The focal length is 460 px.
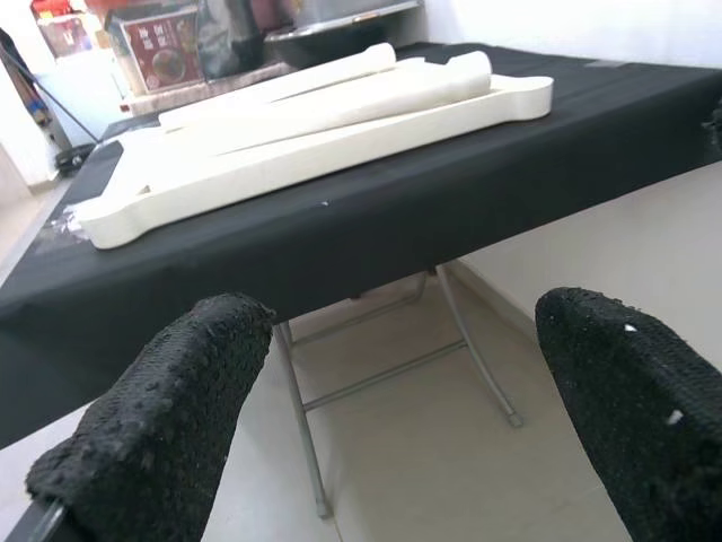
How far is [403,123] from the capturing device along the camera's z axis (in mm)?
468

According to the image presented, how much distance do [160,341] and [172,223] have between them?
15.58 inches

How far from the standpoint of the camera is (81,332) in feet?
1.217

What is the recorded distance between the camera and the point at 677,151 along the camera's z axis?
1.659 feet

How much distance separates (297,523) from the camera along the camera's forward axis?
890mm

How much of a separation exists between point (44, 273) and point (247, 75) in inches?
45.55

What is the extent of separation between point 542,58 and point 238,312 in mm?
840

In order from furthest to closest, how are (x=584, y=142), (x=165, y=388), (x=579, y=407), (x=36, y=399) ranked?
(x=584, y=142)
(x=36, y=399)
(x=579, y=407)
(x=165, y=388)

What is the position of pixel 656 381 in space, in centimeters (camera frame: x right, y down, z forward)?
(4.1, 1.6, 6.6)

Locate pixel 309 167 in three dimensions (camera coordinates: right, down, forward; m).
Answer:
(-0.055, -0.102, 0.453)

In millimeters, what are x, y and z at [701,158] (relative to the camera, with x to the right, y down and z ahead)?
(378, -128, 520)

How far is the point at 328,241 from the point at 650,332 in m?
0.351

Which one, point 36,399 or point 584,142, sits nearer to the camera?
point 36,399

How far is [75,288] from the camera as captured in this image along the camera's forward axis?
1.208ft

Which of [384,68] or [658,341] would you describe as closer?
[658,341]

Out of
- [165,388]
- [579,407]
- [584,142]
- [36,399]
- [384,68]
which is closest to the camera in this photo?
[165,388]

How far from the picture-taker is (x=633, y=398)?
7.0 centimetres

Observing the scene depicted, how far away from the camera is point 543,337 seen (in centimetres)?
10.2

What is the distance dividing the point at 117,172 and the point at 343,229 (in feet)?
0.938

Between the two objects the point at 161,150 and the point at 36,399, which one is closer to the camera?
the point at 36,399

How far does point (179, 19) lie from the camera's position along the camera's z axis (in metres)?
1.292

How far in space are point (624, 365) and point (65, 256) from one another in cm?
46.9

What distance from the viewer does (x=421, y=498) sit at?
879 mm
